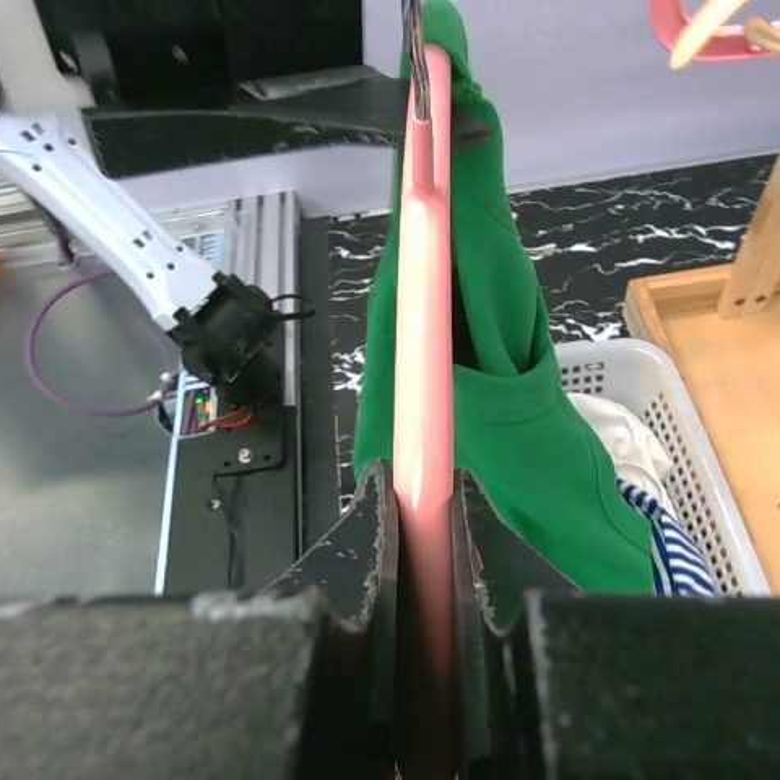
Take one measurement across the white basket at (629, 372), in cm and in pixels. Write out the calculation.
Physical size ≈ 20.2 cm
Edges: (594, 343), (753, 550)
Apparent size = √((753 - 594)² + (550 - 343)²) = 261 px
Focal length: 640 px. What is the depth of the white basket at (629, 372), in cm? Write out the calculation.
Distance = focal length · physical size / apparent size = 640 · 20.2 / 261 = 49.5 cm
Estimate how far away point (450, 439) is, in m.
0.13
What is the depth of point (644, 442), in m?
0.52
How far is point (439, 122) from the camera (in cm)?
16.4
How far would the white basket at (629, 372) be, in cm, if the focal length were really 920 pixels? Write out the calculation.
Distance = focal length · physical size / apparent size = 920 · 20.2 / 261 = 71.2 cm
